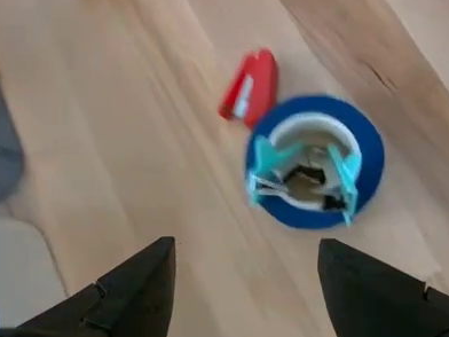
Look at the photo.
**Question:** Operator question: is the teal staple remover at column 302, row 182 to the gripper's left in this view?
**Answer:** no

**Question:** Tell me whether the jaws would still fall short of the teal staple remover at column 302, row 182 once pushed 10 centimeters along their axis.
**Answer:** no

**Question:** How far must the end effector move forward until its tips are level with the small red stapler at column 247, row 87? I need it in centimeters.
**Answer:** 11.0 centimeters

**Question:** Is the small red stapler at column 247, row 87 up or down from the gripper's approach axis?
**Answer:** up

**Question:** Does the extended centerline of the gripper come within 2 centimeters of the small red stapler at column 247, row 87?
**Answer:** no

